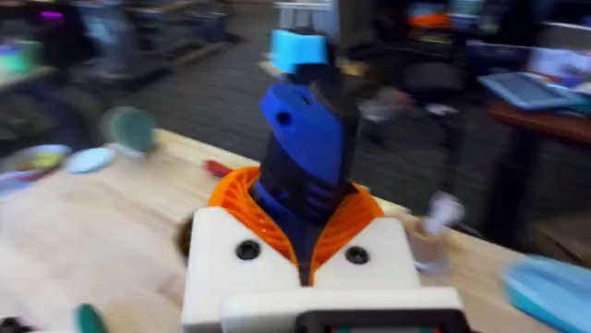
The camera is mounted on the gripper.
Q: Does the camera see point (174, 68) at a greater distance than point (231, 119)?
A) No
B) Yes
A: B)
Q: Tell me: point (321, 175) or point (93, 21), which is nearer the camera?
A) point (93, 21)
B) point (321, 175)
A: B)
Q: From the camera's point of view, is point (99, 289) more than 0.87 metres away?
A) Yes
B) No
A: B)
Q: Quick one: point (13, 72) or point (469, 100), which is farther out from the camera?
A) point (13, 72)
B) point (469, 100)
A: B)
